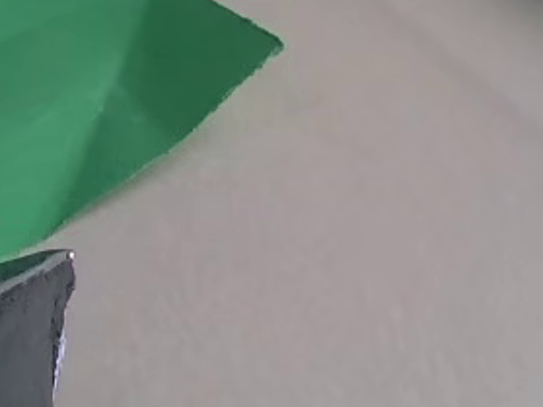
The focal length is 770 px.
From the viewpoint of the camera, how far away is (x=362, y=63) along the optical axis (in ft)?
0.689

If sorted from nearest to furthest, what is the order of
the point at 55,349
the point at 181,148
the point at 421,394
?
the point at 55,349 < the point at 421,394 < the point at 181,148

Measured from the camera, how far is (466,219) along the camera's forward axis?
0.579 ft

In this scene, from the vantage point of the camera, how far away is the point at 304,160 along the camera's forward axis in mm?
187

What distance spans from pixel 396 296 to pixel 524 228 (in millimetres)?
36

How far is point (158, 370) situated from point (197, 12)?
10.9 cm

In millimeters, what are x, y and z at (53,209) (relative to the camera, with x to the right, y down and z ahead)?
(-51, 1, 178)

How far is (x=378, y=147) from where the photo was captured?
0.190m

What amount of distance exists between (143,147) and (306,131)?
0.135 ft

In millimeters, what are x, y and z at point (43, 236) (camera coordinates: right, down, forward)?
(-51, 7, 173)

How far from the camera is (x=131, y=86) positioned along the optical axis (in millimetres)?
205

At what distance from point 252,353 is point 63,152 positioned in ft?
0.242

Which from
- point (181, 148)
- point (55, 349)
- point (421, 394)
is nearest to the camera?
point (55, 349)

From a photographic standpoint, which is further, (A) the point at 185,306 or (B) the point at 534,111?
(B) the point at 534,111

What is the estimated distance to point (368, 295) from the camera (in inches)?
6.43

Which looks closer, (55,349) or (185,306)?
(55,349)

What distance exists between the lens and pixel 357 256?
170 mm

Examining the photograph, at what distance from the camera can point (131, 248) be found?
168mm

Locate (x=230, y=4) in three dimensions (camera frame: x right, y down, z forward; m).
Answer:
(-0.012, -0.059, 0.227)

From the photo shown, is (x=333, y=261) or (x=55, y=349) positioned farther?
(x=333, y=261)

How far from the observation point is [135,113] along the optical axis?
7.79 inches

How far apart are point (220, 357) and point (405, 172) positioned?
0.066 metres

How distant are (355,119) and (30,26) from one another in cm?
9.8
